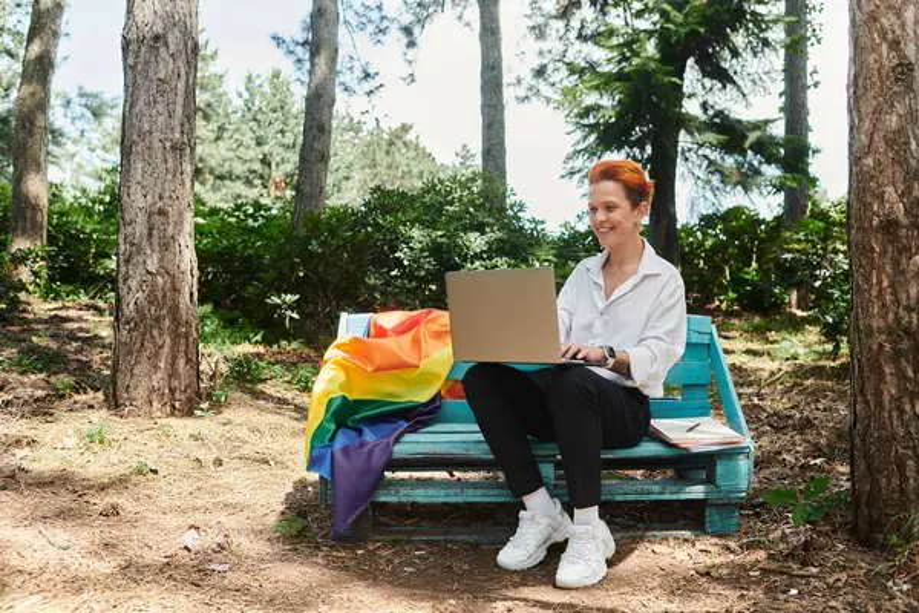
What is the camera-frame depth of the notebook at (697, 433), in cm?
335.9
